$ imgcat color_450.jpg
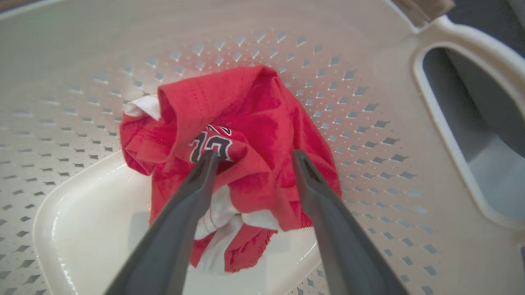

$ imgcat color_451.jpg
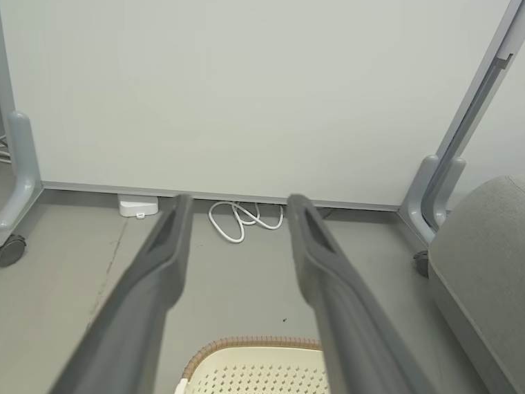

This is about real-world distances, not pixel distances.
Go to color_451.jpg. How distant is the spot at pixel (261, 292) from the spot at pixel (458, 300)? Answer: 36.4 centimetres
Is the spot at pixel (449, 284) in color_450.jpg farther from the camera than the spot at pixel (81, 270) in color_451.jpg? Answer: no
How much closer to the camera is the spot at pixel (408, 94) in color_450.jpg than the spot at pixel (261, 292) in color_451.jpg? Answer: 60.5 centimetres
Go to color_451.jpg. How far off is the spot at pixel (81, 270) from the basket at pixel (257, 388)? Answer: 41.4 centimetres
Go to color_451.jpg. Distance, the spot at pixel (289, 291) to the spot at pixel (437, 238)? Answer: 32.1 centimetres
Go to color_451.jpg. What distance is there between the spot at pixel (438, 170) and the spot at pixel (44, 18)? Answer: 93.9 centimetres
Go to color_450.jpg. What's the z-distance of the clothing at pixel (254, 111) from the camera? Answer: 13.3 centimetres
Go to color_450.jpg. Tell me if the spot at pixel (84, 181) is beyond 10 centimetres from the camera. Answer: yes
